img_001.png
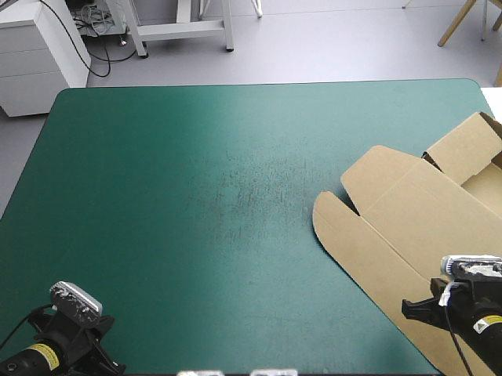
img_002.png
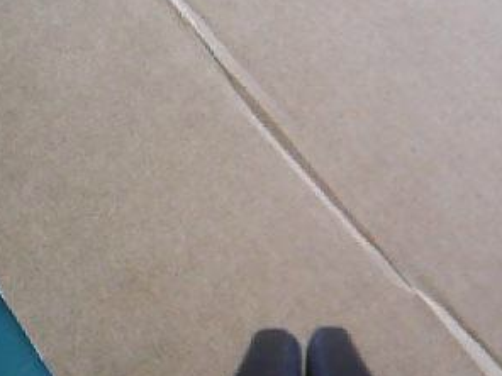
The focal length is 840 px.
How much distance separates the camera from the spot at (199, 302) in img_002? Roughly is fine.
That's 253 millimeters.
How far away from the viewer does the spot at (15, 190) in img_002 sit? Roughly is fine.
275 millimeters.
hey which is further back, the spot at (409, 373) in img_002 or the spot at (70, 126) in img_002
The spot at (70, 126) in img_002 is farther.
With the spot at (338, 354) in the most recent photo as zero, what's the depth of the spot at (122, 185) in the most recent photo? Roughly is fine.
161 millimeters farther.
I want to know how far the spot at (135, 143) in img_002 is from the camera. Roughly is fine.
275 millimeters.
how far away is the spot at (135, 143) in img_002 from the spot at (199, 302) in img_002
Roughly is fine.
Somewhere around 58 millimeters.
